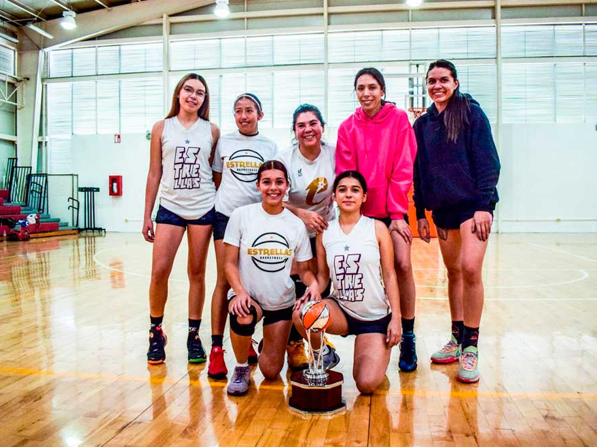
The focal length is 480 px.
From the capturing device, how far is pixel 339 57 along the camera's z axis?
12995mm

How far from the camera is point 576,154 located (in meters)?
12.4

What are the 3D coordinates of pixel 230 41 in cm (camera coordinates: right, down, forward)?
(-191, -512, 1352)

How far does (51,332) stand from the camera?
335 centimetres

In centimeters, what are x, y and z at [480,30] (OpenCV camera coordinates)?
(482, -510, 1254)

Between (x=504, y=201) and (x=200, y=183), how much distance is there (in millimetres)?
11570

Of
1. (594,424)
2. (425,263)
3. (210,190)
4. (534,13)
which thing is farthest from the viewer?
(534,13)

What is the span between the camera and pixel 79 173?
1440cm

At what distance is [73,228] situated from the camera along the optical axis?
1371cm

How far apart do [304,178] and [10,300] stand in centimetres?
336

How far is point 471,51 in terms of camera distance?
12.6 meters

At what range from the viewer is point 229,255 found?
238cm

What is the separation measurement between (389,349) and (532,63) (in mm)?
12481

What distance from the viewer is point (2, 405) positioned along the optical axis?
2.07 metres

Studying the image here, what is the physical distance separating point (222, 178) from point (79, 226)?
43.3 ft

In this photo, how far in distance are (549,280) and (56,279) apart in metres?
5.65

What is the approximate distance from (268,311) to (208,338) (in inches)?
39.8

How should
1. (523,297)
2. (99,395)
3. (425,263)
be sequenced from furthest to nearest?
(425,263) > (523,297) > (99,395)

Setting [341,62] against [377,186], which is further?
[341,62]

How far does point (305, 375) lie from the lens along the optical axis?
210 cm

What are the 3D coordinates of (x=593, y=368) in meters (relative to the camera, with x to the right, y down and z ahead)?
(1.56, 0.77, 2.49)

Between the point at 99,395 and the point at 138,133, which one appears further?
the point at 138,133

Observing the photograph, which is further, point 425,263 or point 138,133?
point 138,133
